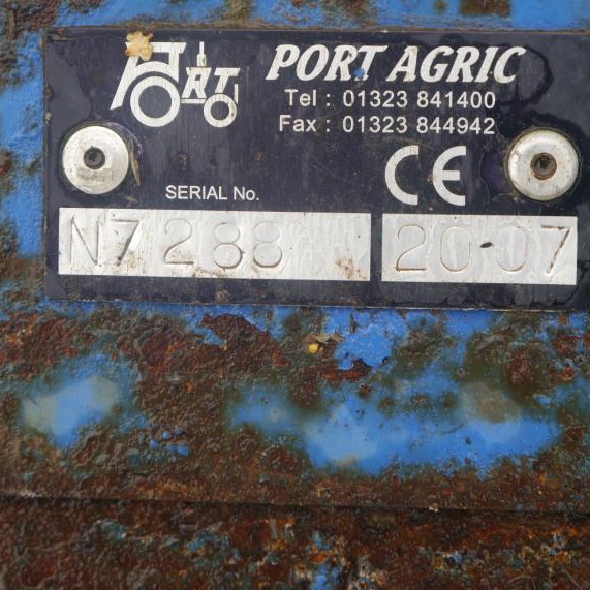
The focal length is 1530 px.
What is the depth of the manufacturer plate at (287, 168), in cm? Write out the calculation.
Edges: (44, 162), (589, 172)
Actual size ≈ 7.6 cm
Apparent size = √((589 − 44)² + (172 − 162)²) = 545 px
Distance = focal length × actual size / apparent size = 1530 × 7.6 / 545 = 21.3 cm
